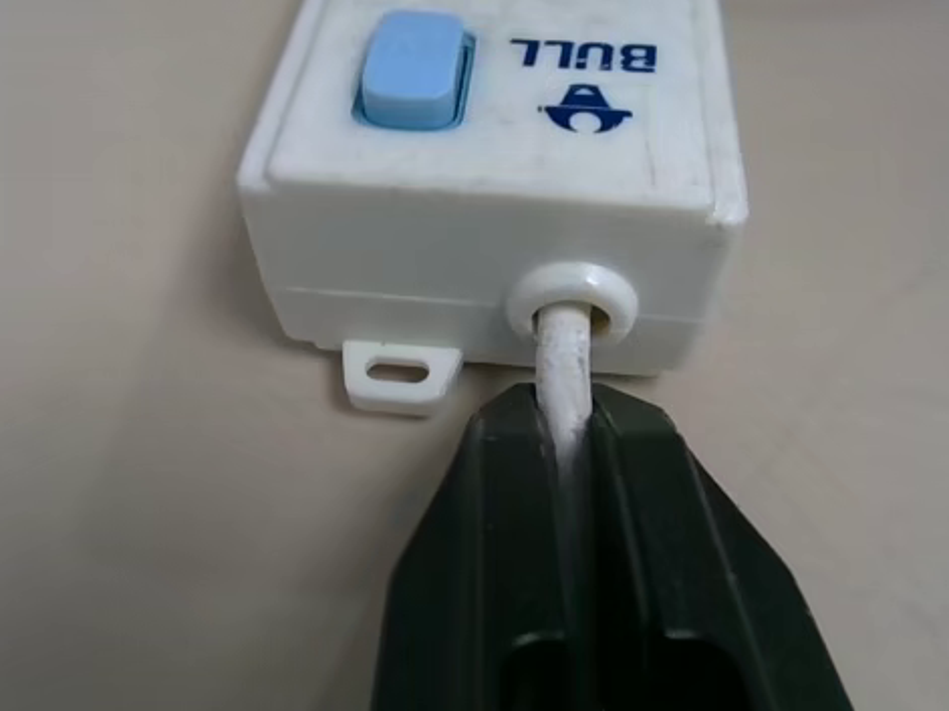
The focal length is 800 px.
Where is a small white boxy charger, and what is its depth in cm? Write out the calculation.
Position in the image: (494, 135)
Opposite edges: (245, 159), (729, 88)
Size in pixels = √((729 − 245)² + (159 − 88)²) = 489 px
Real size ≈ 6.1 cm
Distance = focal length × real size ÷ size in pixels = 800 × 6.1 ÷ 489 = 10.0 cm
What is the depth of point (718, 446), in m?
0.108
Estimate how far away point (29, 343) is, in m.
0.114
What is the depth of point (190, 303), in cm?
12.0
